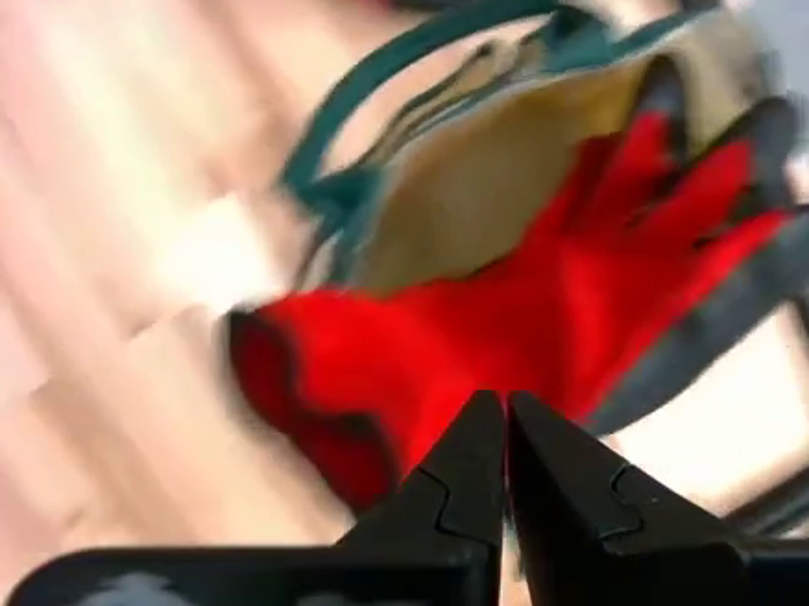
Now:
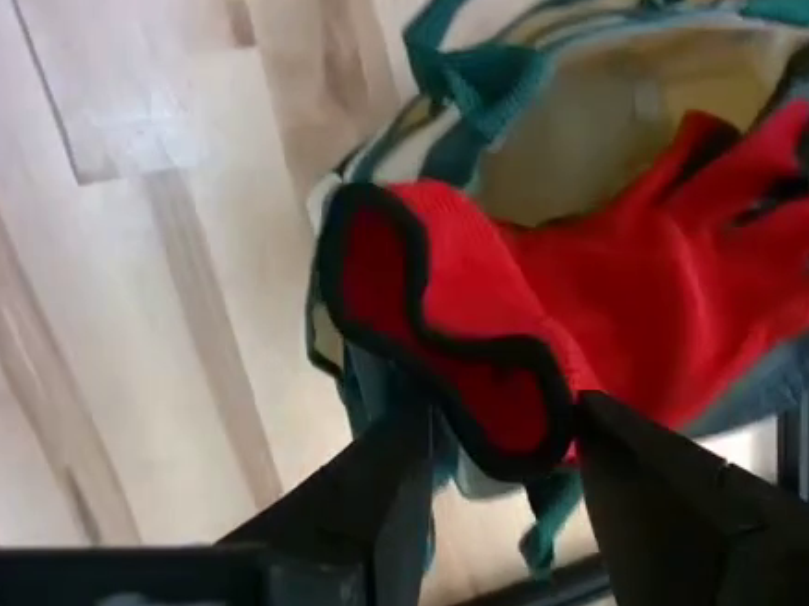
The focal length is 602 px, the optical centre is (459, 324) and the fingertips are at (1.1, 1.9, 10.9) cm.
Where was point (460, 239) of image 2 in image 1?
[336, 330]
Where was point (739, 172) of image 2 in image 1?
[622, 185]
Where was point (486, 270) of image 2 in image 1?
[369, 346]
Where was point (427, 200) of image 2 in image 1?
[298, 309]
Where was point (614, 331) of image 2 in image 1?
[519, 360]
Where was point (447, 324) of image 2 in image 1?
[321, 400]
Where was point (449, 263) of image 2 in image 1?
[321, 353]
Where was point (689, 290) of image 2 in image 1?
[578, 305]
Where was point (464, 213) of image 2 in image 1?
[341, 307]
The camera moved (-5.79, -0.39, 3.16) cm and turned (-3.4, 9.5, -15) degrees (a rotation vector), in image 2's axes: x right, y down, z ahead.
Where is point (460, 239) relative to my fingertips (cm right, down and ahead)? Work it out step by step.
Match in image 1: (336, 330)
Lens distortion: small
Without the rotation = (336, 330) rotated by (3.4, -9.5, 15) degrees = (236, 247)
Parallax in x = 236 - 460 = -224 px
Pixels from centre = 236 - 459 = -223 px
Depth = (focal length * move right - pixels from centre * move ahead) / parallax = (602 * (-5.79) - (-223) * 3.16) / (-224) = (-3485.58 - (-704.68)) / (-224) = -2780.9 / (-224) = 12.4 cm
Right of the camera = (x - centre x) * depth / focal length = (460 - 459) * 12.4 / 602 = 0.0 cm
Down from the camera = (y - centre y) * depth / focal length = (239 - 324) * 12.4 / 602 = -1.8 cm
Offset = (right, down, depth) - fingertips = (0.0, -1.8, 12.4) - (1.1, 1.9, 10.9) = (-1.1, -3.7, 1.5) cm
Between the fingers? no
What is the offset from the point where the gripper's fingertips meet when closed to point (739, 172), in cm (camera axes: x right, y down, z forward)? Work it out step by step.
Match in image 1: (622, 185)
Lens distortion: small
Without the rotation = (622, 185) rotated by (3.4, -9.5, 15) degrees = (555, 186)
Parallax in x = 555 - 739 = -184 px
Pixels from centre = 555 - 459 = 96 px
Depth = (focal length * move right - pixels from centre * move ahead) / parallax = (602 * (-5.79) - 96 * 3.16) / (-184) = (-3485.58 - 303.36) / (-184) = -3788.94 / (-184) = 20.6 cm
Right of the camera = (x - centre x) * depth / focal length = (739 - 459) * 20.6 / 602 = 9.6 cm
Down from the camera = (y - centre y) * depth / focal length = (172 - 324) * 20.6 / 602 = -5.2 cm
Offset = (right, down, depth) - fingertips = (9.6, -5.2, 20.6) - (1.1, 1.9, 10.9) = (8.5, -7.1, 9.7) cm
Between the fingers? no
